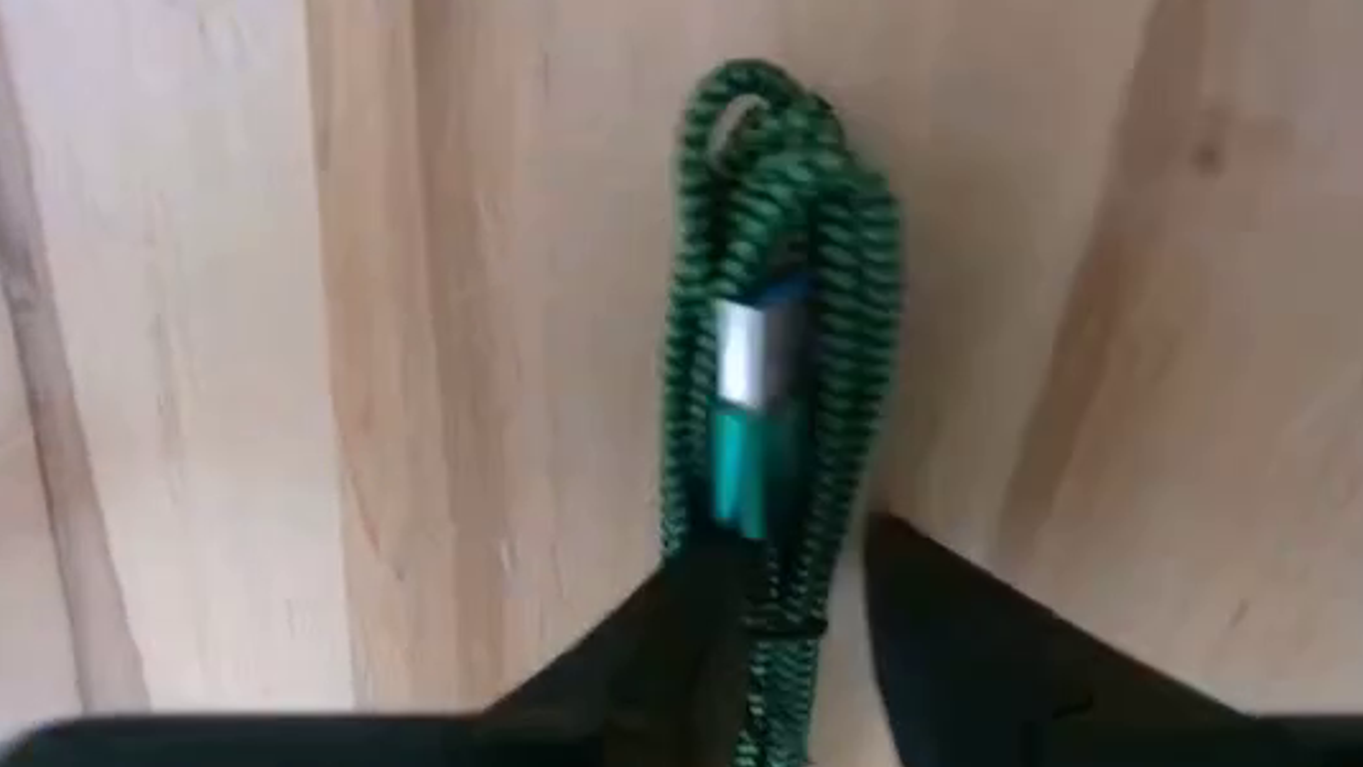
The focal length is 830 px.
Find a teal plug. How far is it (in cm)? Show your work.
Position in the image: (757, 421)
Edge pixels: (755, 538), (760, 294)
Size in pixels = sqrt((760 - 755)^2 + (538 - 294)^2) = 244 px
Real size ≈ 2.8 cm
Distance = focal length * real size / size in pixels = 830 * 2.8 / 244 = 9.5 cm
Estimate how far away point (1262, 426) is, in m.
0.088
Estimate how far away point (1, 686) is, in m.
0.149
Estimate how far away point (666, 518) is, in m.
0.102
